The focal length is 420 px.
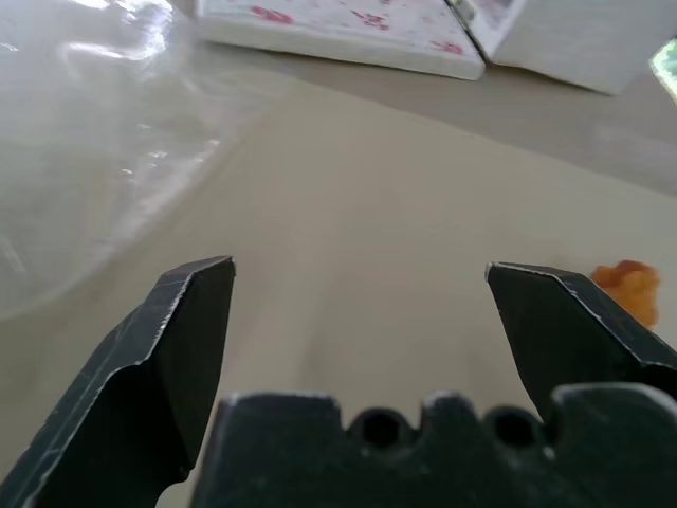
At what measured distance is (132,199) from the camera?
17.8 cm

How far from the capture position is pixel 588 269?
205mm

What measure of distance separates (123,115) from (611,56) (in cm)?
33.2

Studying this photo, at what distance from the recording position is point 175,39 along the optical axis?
0.245 metres

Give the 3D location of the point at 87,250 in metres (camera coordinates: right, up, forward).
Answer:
(-0.096, 0.001, 0.160)

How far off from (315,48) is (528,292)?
0.229 m

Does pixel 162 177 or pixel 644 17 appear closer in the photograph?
pixel 162 177

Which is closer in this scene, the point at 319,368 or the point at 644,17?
the point at 319,368

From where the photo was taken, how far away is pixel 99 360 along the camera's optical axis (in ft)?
0.192

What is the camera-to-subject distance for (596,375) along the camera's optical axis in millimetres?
65

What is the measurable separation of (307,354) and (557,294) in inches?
3.65

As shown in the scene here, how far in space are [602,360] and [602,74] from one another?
334 millimetres

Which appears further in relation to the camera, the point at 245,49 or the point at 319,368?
the point at 245,49

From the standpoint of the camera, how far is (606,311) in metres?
0.067

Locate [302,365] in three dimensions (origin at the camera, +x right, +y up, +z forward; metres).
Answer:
(-0.011, -0.039, 0.144)

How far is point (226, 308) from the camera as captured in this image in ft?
0.304

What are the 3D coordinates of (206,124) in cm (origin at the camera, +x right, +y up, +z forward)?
(-6.6, 6.6, 21.4)

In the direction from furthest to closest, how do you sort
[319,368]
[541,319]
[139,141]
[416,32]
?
[416,32]
[139,141]
[319,368]
[541,319]

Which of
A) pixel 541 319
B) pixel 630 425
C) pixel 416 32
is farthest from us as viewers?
pixel 416 32

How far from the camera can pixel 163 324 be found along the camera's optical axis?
0.064 m

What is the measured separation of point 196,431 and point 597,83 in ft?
1.223

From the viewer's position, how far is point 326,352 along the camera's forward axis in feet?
0.487

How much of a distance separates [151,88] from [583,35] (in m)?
0.285
